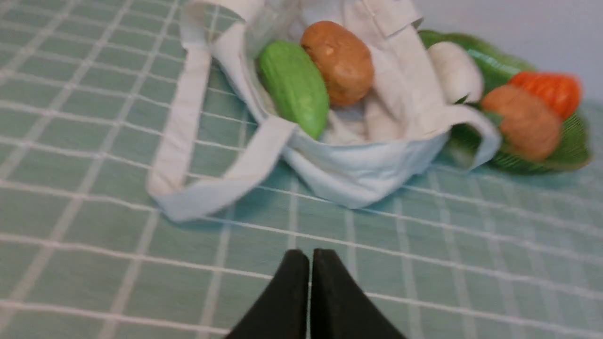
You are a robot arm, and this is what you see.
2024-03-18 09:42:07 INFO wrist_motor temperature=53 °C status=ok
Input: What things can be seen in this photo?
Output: A white bag, vegetable-like items, a green dish, a checked cloth and a dark gripper tip.
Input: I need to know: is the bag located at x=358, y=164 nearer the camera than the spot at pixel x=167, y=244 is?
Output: nope
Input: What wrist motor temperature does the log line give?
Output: 53 °C
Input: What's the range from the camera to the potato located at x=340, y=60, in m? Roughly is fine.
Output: 0.38
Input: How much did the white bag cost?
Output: The photo doesn't show a price, so I can't tell how much it cost.
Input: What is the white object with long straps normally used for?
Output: It is normally used for carrying things such as groceries.
